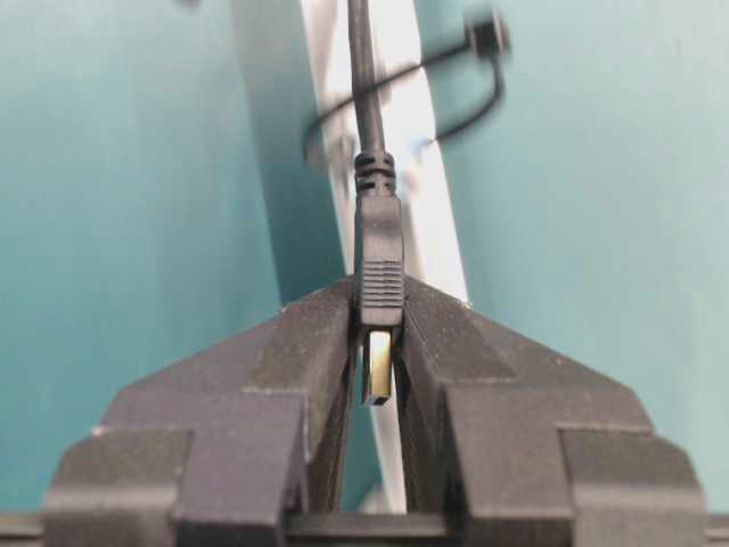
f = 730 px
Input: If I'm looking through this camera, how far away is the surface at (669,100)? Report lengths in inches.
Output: about 8.5 in
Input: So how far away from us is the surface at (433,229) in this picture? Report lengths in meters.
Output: about 0.194 m
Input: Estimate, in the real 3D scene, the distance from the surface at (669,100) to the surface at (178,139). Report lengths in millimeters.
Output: about 147 mm
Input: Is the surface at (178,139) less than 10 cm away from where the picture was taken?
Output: no
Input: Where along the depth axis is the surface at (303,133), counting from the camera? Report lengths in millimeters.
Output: about 215 mm
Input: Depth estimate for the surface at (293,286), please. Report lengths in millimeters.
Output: about 212 mm
